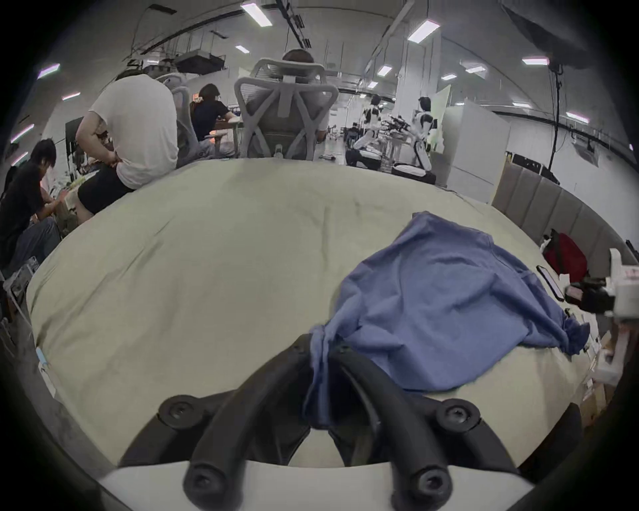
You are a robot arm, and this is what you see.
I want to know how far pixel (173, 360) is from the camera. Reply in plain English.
The depth of pixel (173, 360) is 4.9 inches.
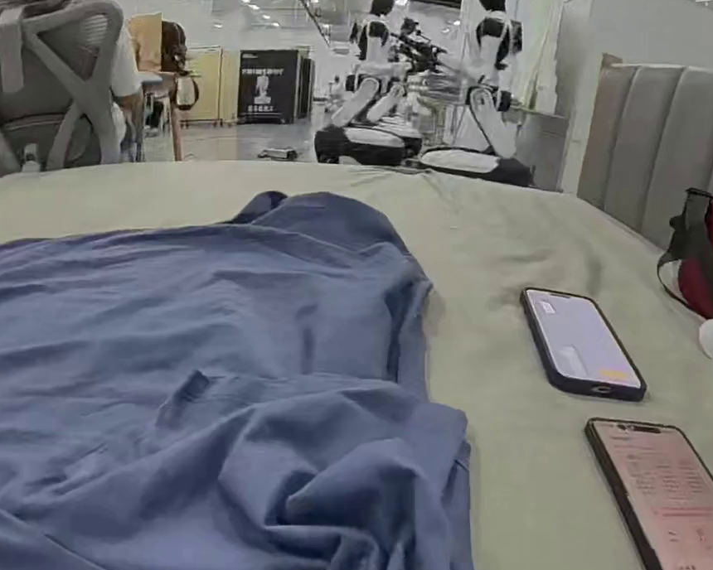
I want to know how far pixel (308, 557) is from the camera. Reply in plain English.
The depth of pixel (308, 557) is 6.0 inches.
